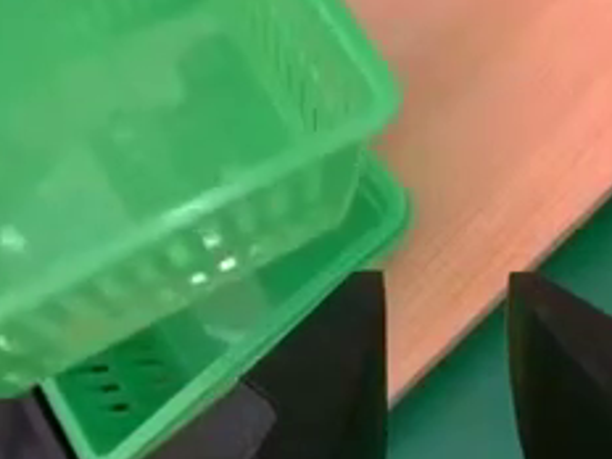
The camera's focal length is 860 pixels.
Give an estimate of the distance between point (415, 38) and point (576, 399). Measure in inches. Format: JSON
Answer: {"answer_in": 9.4}
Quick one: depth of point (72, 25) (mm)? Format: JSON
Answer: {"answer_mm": 258}
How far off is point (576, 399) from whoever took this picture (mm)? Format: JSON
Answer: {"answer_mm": 78}
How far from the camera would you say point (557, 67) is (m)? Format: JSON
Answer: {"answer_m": 0.281}
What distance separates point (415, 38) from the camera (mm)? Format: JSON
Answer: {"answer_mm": 302}
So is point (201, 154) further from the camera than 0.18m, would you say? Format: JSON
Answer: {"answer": true}
